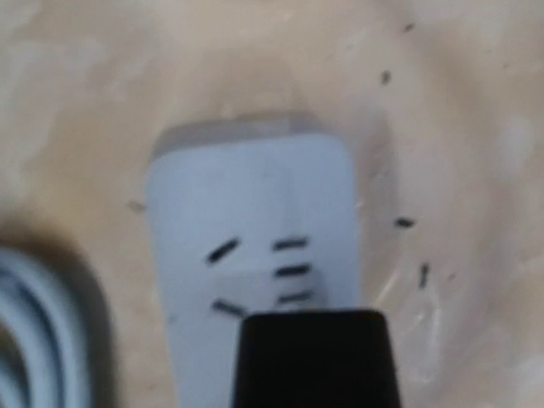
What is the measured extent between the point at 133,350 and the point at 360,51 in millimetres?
97

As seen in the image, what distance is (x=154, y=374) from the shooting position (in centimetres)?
17.3

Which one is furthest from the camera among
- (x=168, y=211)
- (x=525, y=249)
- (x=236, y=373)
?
(x=525, y=249)

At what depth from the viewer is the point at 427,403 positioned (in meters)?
0.191

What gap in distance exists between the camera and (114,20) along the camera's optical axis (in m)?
0.141

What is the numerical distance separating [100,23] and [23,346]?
0.077 meters

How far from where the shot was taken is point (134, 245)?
160mm

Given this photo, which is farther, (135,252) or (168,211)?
(135,252)

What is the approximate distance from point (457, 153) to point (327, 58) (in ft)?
0.144

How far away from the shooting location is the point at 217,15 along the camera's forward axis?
14.4 centimetres

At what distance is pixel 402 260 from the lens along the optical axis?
6.81 inches

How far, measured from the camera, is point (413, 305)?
7.02 inches

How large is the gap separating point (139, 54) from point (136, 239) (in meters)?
0.045

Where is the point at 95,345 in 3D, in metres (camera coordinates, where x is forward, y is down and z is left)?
(0.167, 0.037, 0.047)

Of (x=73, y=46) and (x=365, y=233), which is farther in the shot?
(x=365, y=233)

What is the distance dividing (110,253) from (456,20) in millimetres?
104

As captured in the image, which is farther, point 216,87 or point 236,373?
point 216,87

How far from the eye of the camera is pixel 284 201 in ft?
0.430

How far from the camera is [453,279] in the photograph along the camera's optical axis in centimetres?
17.8

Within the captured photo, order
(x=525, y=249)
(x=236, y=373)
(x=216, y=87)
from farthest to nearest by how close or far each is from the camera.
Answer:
1. (x=525, y=249)
2. (x=216, y=87)
3. (x=236, y=373)

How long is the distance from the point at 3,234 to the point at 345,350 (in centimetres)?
9.5

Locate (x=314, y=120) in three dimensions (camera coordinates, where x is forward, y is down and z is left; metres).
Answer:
(0.156, -0.020, -0.010)

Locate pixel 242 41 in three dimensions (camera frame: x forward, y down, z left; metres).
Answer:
(0.147, -0.038, 0.007)
